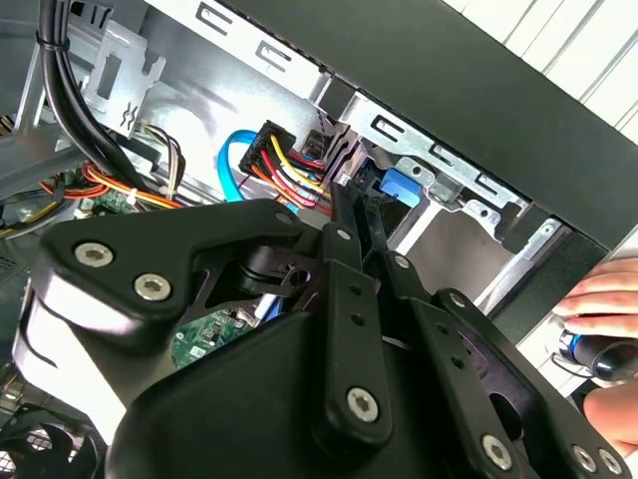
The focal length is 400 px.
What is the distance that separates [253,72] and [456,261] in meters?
0.197

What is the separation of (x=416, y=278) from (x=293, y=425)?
2.75 inches

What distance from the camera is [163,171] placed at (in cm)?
31.6

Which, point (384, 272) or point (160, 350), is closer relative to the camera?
point (160, 350)

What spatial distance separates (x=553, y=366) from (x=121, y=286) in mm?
457

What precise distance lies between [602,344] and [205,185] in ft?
1.233

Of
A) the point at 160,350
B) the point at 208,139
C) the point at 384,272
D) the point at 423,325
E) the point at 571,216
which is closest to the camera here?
the point at 160,350

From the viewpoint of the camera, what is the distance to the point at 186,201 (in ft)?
1.100

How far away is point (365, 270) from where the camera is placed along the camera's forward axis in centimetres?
13.0

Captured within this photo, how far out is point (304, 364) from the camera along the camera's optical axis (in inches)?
2.93

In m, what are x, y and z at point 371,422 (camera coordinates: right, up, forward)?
(0.008, -0.029, 0.061)

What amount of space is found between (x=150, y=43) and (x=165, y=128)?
0.061 meters

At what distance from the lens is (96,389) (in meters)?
0.065

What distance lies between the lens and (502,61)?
129 millimetres

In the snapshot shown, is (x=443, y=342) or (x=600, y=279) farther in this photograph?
(x=600, y=279)

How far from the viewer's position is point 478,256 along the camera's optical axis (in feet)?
0.687

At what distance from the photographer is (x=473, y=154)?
0.466 feet

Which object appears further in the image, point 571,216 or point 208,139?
point 208,139

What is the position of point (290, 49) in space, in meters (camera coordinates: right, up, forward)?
(-0.009, 0.063, 0.131)

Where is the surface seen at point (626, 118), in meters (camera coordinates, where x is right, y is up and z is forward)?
(0.242, 0.093, 0.305)

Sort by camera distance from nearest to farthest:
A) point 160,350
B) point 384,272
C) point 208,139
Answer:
point 160,350 → point 384,272 → point 208,139

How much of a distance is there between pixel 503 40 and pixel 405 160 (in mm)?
192

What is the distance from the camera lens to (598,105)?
11.86 inches
